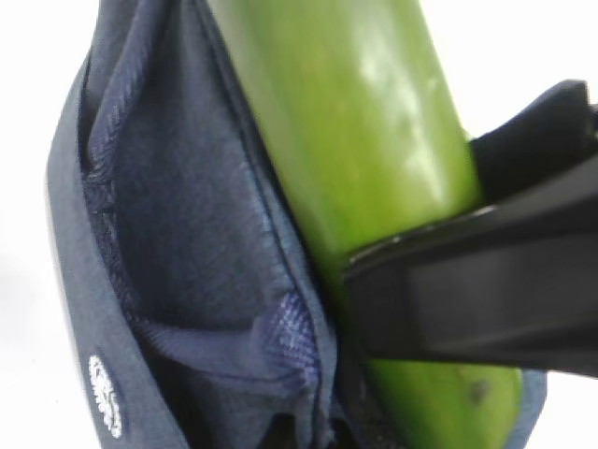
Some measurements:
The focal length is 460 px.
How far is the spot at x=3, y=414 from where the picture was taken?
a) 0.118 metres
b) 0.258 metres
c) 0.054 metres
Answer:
b
